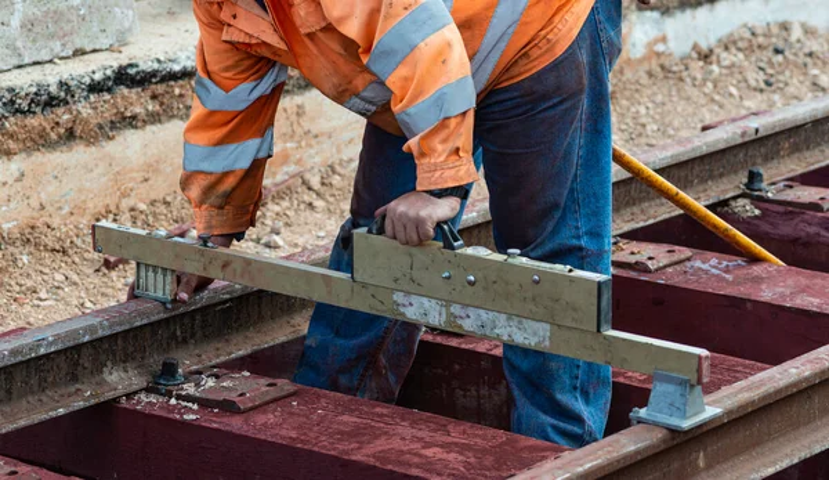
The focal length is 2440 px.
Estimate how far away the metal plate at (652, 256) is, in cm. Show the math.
Edges: (614, 248), (691, 257)
Real size: about 24.4 cm
Apparent size = sqrt((691 - 614)^2 + (257 - 248)^2) = 78 px
Depth = focal length * real size / apparent size = 2440 * 24.4 / 78 = 763.3 cm
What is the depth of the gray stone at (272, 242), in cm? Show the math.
Edges: (259, 242), (285, 244)
Real size: about 10.3 cm
Apparent size = sqrt((285 - 259)^2 + (244 - 242)^2) = 26 px
Depth = focal length * real size / apparent size = 2440 * 10.3 / 26 = 966.6 cm
